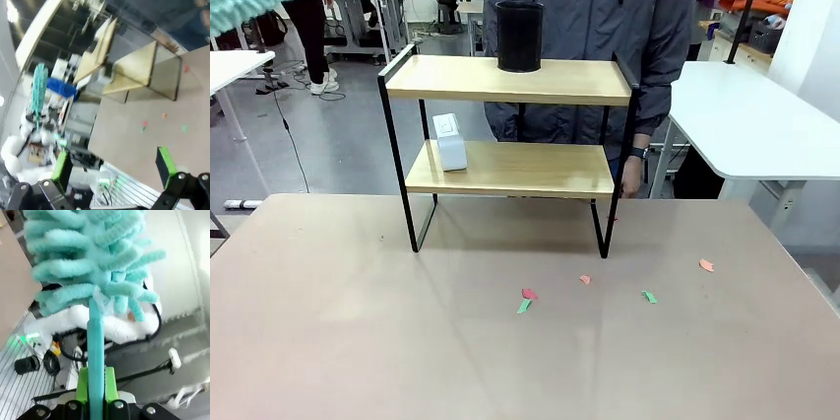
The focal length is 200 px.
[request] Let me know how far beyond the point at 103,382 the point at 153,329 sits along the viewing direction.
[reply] Depth difference is 31.7 inches.
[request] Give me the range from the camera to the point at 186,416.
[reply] 95.3 inches, roughly.
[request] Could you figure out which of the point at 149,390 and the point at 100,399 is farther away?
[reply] The point at 149,390 is the farther one.
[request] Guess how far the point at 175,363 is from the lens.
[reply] It's 24.3 inches away.
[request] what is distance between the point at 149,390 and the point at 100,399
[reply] Estimated: 124.6 inches.
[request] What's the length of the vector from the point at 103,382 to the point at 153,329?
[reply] Straight line: 33.0 inches.
